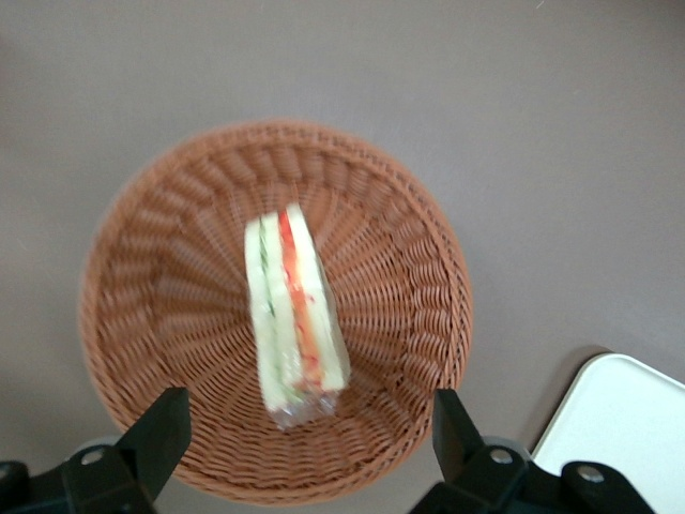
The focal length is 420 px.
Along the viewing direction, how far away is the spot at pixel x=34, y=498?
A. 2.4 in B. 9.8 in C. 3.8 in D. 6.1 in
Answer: C
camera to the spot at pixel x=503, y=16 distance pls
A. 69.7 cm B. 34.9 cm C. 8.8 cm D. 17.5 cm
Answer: B
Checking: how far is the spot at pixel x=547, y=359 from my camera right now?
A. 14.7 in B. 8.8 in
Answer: A
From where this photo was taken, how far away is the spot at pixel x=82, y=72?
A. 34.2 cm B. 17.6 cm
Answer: A
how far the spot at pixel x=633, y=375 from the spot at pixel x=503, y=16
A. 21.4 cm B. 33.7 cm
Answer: B
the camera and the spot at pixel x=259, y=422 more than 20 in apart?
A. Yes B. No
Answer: B
